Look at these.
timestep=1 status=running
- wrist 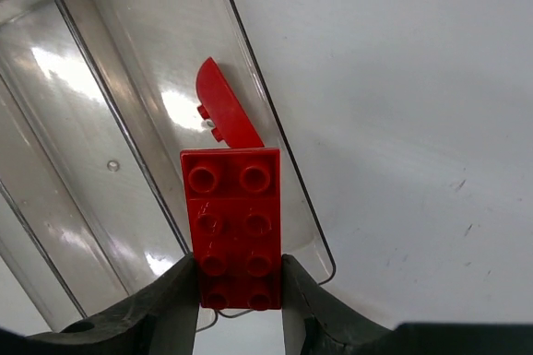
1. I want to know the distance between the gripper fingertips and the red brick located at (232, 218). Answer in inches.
It measures 1.0 in.
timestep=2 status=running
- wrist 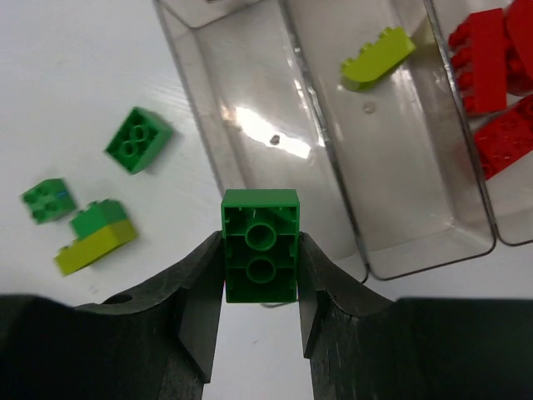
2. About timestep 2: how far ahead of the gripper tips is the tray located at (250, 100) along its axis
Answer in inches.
6.0 in.
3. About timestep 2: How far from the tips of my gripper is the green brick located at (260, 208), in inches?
Approximately 0.7 in.
